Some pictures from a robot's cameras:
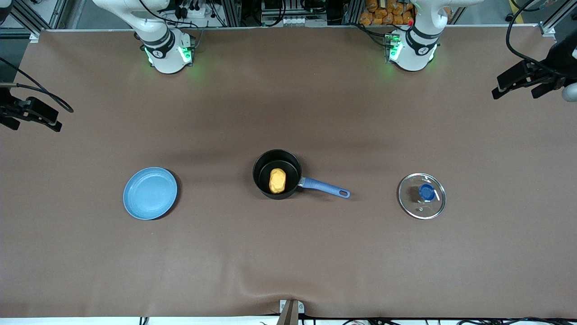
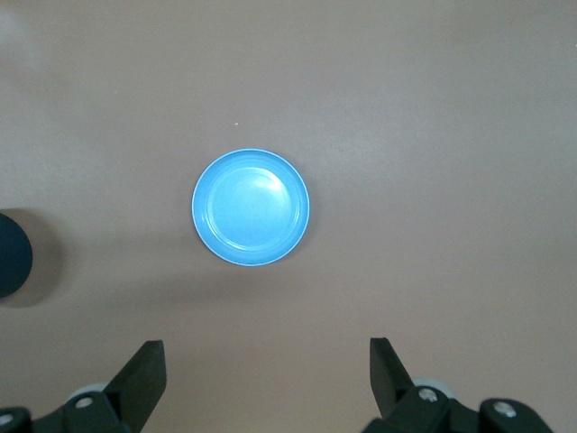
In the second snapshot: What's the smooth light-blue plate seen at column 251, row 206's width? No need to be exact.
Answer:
0.20 metres.
